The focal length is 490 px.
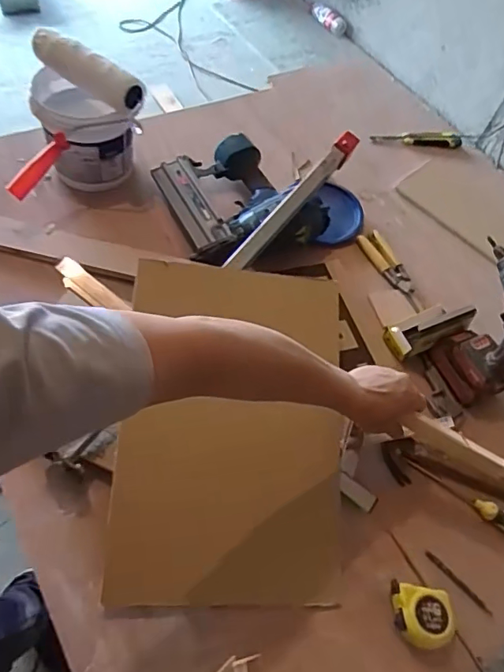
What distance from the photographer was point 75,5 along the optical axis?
1886mm

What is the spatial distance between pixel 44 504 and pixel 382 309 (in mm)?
626

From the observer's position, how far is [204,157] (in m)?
1.154

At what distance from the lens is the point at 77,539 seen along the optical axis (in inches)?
24.53

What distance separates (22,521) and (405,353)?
24.13 inches

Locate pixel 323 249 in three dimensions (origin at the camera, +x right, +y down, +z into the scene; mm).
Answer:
(135, -163, 936)

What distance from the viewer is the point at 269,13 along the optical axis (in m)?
2.237

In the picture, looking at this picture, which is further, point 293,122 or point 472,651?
point 293,122

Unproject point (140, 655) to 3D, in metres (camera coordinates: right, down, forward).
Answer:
(-0.132, 0.376, 0.575)

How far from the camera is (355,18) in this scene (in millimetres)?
2338

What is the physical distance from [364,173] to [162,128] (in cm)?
45.0

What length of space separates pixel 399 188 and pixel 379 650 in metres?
0.847

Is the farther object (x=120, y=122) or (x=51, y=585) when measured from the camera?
(x=120, y=122)

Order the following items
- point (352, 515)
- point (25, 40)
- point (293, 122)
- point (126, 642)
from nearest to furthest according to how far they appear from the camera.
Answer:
point (126, 642)
point (352, 515)
point (293, 122)
point (25, 40)

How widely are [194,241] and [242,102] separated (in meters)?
0.385

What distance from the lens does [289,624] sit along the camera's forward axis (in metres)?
0.626

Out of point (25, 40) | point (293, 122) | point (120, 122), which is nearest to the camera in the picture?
point (120, 122)

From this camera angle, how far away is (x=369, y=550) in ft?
2.172

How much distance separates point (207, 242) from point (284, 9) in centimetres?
200.4

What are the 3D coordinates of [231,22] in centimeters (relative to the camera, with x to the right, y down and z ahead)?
(-9.1, -139.4, 221.9)

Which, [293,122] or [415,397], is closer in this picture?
[415,397]

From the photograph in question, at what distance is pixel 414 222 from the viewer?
0.999 m

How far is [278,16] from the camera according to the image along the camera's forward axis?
2.238 m
